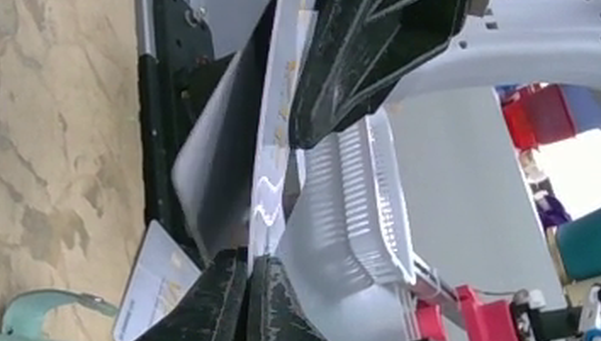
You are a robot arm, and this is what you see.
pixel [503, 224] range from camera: 267.3cm
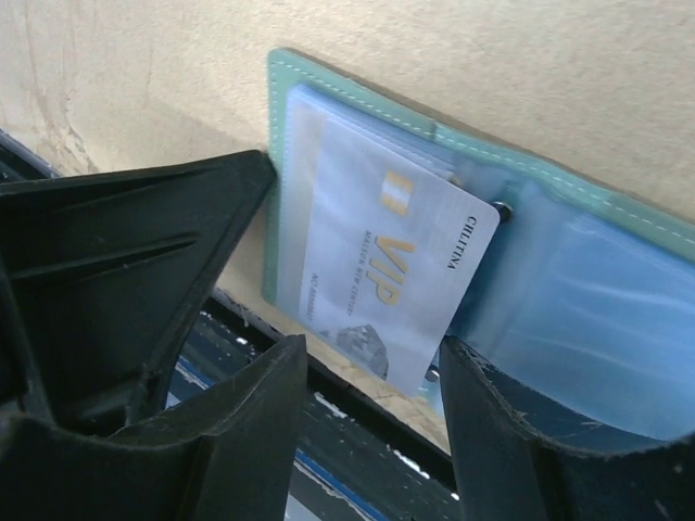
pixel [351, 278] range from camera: 15.9cm
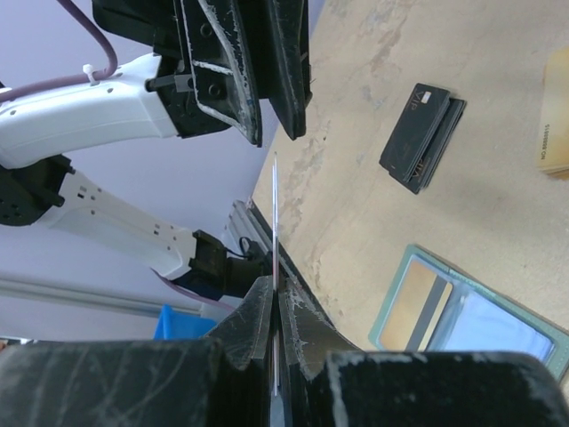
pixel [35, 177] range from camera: 39.4cm
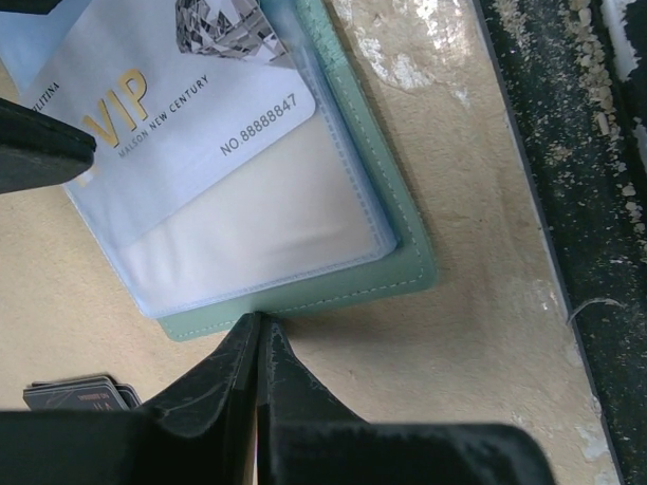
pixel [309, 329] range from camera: 14.4cm
